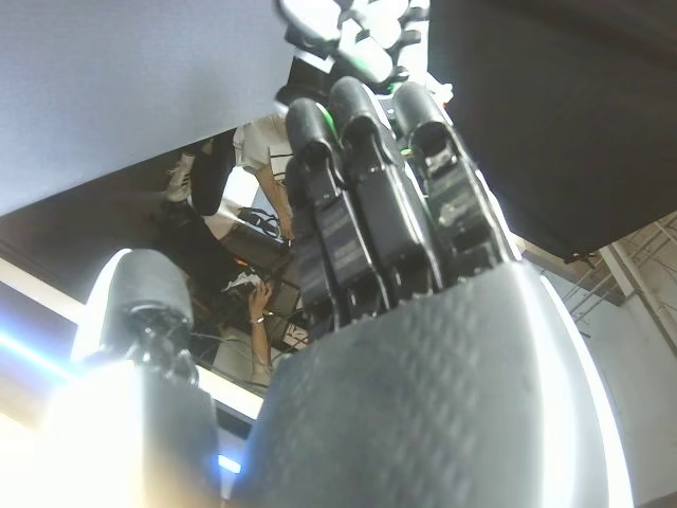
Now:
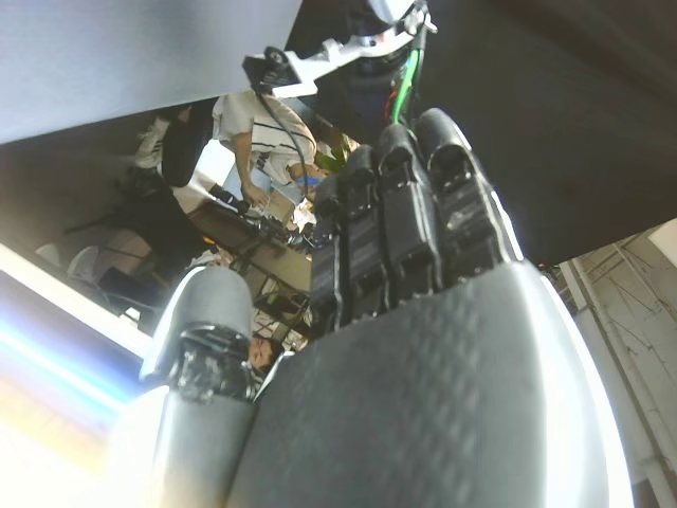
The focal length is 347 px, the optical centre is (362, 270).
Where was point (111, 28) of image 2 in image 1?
[123, 83]
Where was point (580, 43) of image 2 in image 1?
[587, 24]
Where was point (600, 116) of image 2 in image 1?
[618, 95]
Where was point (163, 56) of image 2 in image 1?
[174, 100]
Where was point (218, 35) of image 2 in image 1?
[223, 73]
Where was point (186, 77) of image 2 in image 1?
[198, 116]
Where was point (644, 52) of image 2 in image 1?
[657, 23]
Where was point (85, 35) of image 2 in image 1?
[100, 93]
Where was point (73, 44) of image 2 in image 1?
[91, 103]
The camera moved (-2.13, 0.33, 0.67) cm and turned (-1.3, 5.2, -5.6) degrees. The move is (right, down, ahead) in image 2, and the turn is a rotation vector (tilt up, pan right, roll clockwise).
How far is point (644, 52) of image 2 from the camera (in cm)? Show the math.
In image 1: (657, 23)
Lens distortion: too large to triangulate
Depth ≈ 89.7 cm
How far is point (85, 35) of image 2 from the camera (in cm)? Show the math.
In image 1: (100, 93)
Lens distortion: too large to triangulate
Depth ≈ 31.6 cm
